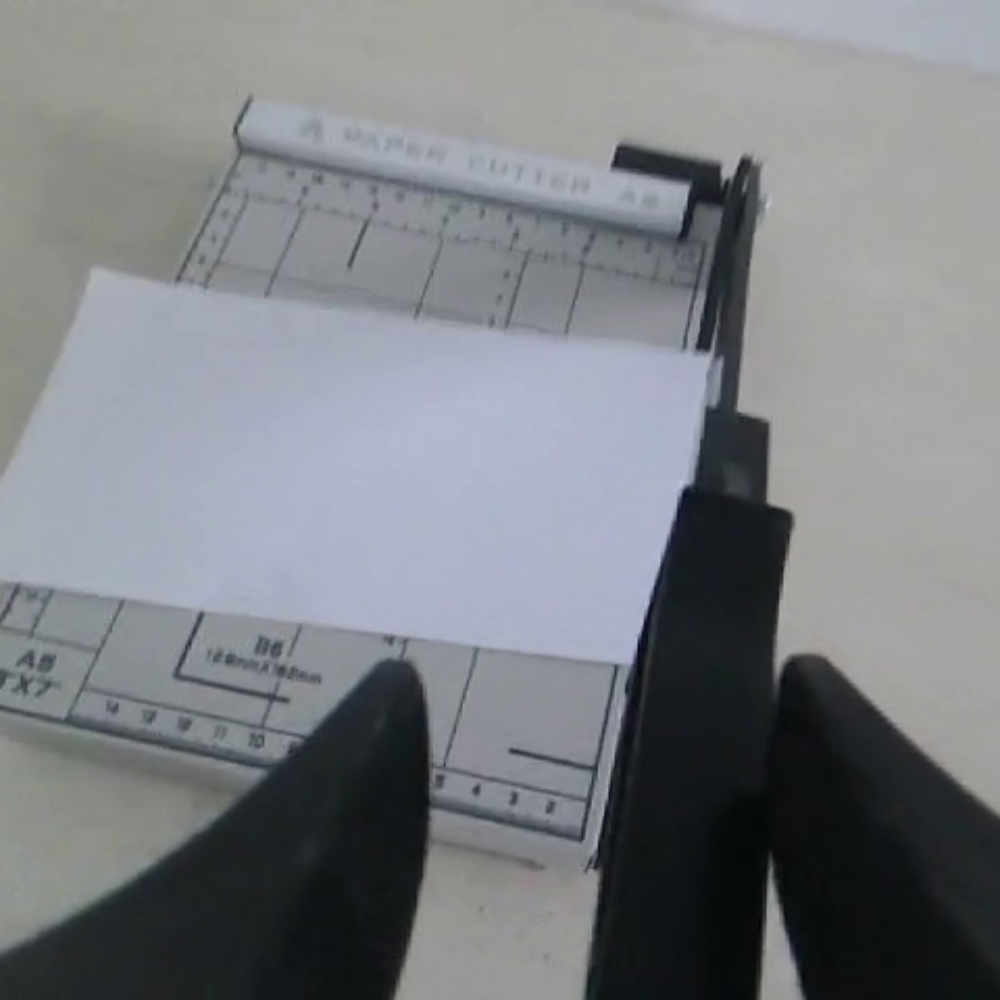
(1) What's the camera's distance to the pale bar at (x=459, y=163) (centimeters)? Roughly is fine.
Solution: 38 cm or so.
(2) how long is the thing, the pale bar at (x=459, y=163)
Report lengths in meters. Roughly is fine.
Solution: Around 0.17 m long.
